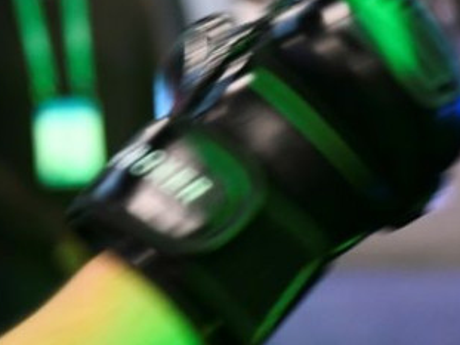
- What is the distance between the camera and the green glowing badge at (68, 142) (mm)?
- Approx. 2524 millimeters.
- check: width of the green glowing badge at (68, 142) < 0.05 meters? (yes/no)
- No.
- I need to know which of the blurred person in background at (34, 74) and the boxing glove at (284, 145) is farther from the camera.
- The blurred person in background.
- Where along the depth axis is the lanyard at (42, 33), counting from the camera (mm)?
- Approx. 2546 millimeters.
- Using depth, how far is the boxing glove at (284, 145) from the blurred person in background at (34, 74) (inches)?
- Approx. 59.0 inches.
